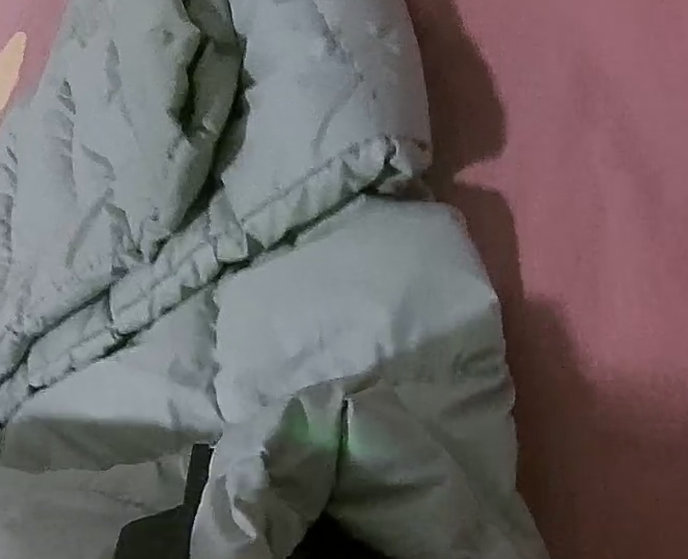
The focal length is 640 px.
(1) Distance, the surface at <541, 386> to the surface at <436, 542>, in inches?
Solution: Looks like 1.3 inches.
(2) distance camera the surface at <398, 524>
(in inches)
Solution: Depth: 3.4 inches.
(3) farther from camera: the surface at <374, 287> than the surface at <647, 239>?
Solution: yes
(4) How do the surface at <436, 542> and the surface at <170, 177> compare, which is closer to the camera?
Solution: The surface at <436, 542>, it seems.
(5) what is distance of the surface at <427, 457> to the camera
(in inches)
Solution: I'd estimate 3.6 inches.
(6) Tell me the distance between the camera and the surface at <541, 386>. (in inches)
Solution: It's roughly 4.0 inches from the lens.
(7) What is the true 3D distance from the surface at <374, 287> to the surface at <647, 239>, in inches?
Solution: Estimated: 2.0 inches.
